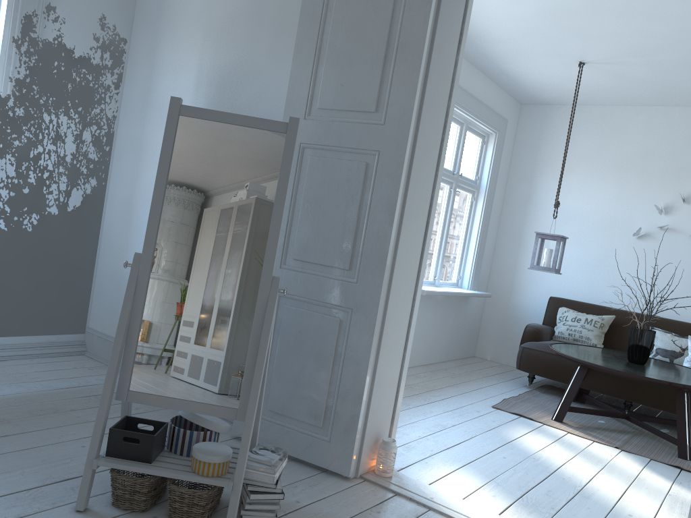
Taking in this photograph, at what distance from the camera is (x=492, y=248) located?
258 inches

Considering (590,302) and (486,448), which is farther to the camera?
(590,302)

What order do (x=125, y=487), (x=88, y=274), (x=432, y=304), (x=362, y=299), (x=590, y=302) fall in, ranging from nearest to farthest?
(x=125, y=487) < (x=362, y=299) < (x=88, y=274) < (x=432, y=304) < (x=590, y=302)

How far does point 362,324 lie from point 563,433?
2.21m

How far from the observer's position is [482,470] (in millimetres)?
3132

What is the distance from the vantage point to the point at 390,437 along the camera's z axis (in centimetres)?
297

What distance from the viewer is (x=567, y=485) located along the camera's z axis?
3.13m

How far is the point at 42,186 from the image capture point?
315 cm

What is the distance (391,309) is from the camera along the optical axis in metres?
2.74

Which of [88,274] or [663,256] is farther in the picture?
[663,256]

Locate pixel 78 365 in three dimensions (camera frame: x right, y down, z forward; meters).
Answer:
(-1.69, 0.60, 3.78)

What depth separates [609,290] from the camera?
232 inches

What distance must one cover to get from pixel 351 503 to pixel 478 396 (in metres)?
2.50

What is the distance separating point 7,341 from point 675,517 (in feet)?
12.6

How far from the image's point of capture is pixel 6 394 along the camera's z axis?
10.0ft

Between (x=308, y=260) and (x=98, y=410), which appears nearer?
(x=98, y=410)

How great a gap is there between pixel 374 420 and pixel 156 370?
107 cm

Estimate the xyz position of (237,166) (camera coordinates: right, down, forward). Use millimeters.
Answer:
(-401, -387, 2230)

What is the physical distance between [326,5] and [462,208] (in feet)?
11.3

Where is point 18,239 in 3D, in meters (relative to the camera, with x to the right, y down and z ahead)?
(-1.69, -0.16, 3.10)

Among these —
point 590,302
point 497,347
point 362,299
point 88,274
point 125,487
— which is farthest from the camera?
point 497,347

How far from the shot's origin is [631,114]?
5860 mm

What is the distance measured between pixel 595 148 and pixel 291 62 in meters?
4.22
